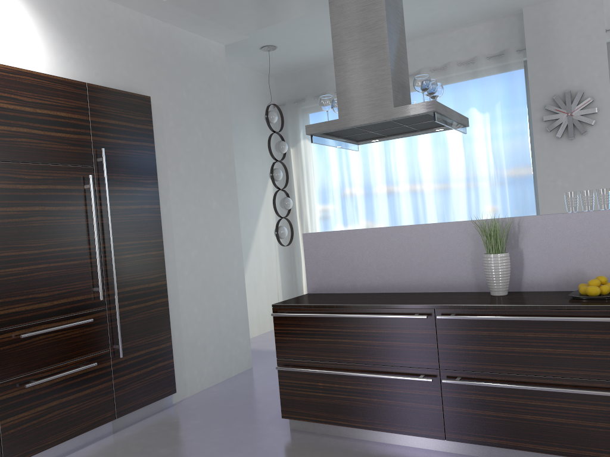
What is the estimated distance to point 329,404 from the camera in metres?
3.32

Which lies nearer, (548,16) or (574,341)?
(574,341)

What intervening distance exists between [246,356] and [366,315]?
2.38m

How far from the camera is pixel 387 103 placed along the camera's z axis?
3.59 meters

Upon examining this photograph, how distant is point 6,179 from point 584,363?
337 centimetres

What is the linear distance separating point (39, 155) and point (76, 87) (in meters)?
0.59

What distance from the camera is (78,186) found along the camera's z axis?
362 centimetres

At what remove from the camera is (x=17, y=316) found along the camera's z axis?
10.5ft

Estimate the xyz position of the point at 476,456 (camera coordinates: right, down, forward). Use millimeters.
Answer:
(948, 1265, 2924)

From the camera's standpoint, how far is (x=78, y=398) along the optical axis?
3.51 meters

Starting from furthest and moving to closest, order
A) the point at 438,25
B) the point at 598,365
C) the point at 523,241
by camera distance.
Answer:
the point at 438,25, the point at 523,241, the point at 598,365

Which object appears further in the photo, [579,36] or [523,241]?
[579,36]

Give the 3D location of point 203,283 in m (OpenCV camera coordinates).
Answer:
(-0.91, 0.49, 4.71)

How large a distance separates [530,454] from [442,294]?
38.9 inches

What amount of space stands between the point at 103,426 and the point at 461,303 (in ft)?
8.56

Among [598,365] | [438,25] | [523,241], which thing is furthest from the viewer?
[438,25]

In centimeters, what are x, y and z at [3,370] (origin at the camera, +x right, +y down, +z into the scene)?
(-177, 83, 310)

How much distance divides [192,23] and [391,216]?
131 inches

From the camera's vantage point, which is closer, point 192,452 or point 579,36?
point 192,452

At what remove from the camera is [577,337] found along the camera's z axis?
2.59 m

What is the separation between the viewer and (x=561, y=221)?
3027 millimetres

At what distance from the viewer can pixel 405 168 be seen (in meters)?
6.52

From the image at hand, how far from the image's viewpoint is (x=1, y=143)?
3.19 metres
